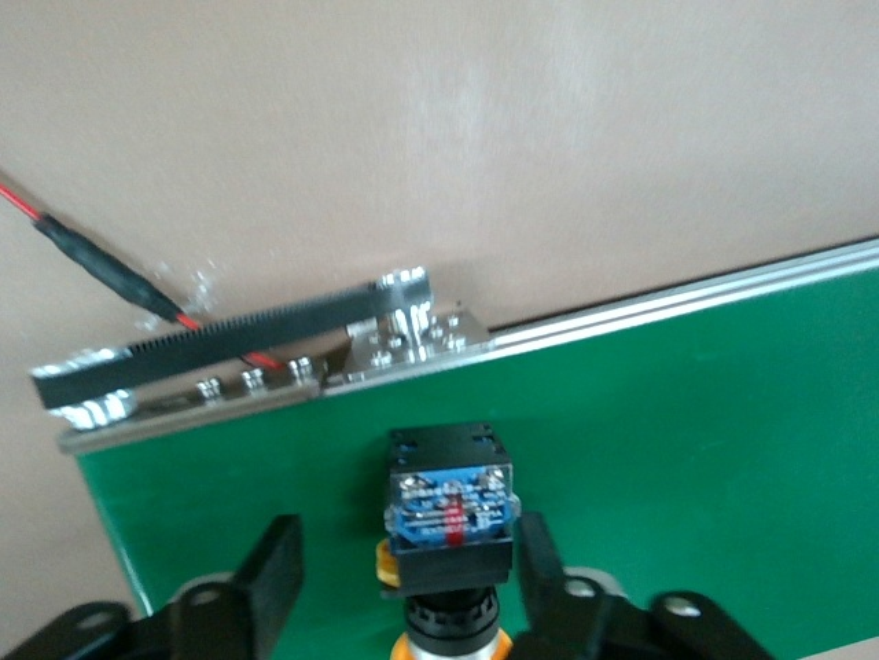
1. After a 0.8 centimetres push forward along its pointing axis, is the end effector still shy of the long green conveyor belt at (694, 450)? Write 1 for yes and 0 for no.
1
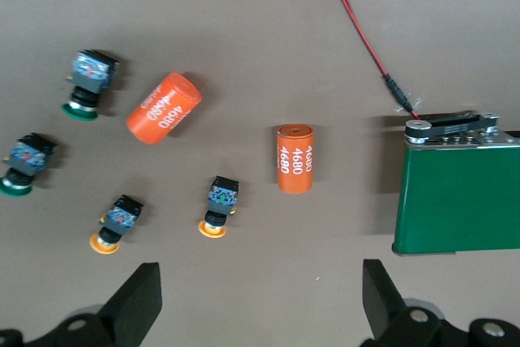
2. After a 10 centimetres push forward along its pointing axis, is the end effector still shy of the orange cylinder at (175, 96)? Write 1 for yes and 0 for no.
1
